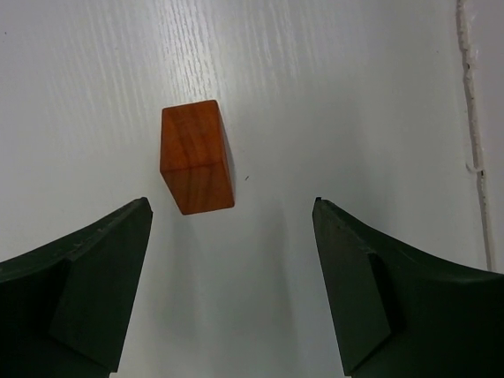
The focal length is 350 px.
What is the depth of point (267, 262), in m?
0.192
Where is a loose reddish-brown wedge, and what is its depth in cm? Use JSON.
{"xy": [194, 169], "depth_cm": 15.8}
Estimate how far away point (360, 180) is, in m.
0.185
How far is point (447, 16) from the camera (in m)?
0.173
